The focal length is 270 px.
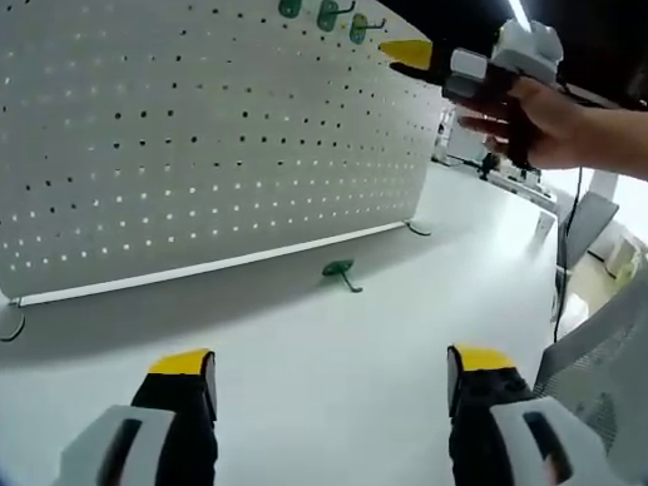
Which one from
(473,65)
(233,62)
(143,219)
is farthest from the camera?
(143,219)

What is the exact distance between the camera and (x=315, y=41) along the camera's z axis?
0.769ft

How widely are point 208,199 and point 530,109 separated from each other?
13.14 inches

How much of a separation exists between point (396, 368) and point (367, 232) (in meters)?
0.285

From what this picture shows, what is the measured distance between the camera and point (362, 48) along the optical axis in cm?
27.3

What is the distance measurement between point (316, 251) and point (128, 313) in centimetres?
26.6

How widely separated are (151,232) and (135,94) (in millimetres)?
137

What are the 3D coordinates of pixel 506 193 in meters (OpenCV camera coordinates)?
(1.192, -0.306, 1.409)

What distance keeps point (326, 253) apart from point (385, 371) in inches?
8.07

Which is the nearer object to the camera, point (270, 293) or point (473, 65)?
point (473, 65)

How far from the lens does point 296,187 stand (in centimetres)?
32.5

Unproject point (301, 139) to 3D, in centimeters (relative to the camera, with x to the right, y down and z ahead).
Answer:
(-2.7, -12.1, 29.6)

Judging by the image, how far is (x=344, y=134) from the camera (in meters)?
0.329

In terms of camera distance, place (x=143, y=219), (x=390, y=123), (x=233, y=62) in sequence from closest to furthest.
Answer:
(x=233, y=62) < (x=143, y=219) < (x=390, y=123)

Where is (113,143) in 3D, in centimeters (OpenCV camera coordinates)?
(-18.7, -8.4, 16.6)

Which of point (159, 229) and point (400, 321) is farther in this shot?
point (400, 321)

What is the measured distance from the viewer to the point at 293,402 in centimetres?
17.7

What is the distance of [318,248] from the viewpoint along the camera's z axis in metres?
0.396

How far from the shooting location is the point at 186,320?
0.739ft

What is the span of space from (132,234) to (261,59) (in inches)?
8.63

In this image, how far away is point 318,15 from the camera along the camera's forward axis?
0.216 meters

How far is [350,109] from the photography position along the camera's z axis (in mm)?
315

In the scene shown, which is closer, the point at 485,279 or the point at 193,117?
the point at 193,117
